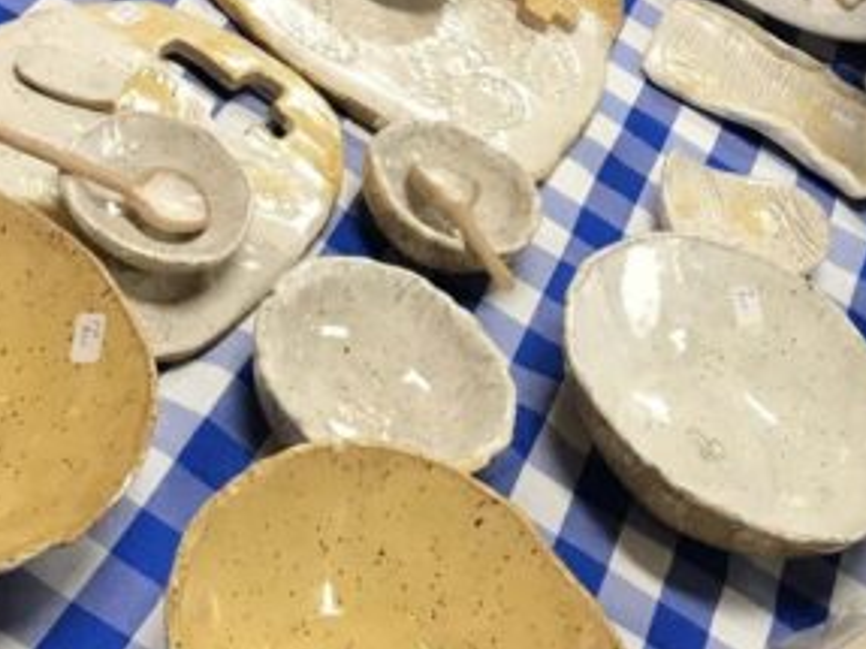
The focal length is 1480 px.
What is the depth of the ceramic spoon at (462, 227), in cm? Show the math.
Opposite edges: (412, 165), (513, 285)
True span across the line of sight ≈ 13.0 cm
Span in pixels = sqrt((513 - 412)^2 + (285 - 165)^2) = 157 px
Distance from the camera = focal length * true span / span in pixels = 1480 * 13.0 / 157 = 122.5 cm
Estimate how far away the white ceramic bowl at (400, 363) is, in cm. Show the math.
Opposite edges: (251, 367), (510, 368)
True span across the line of sight ≈ 19.9 cm
Span in pixels = sqrt((510 - 251)^2 + (368 - 367)^2) = 259 px
Distance from the camera = focal length * true span / span in pixels = 1480 * 19.9 / 259 = 113.7 cm
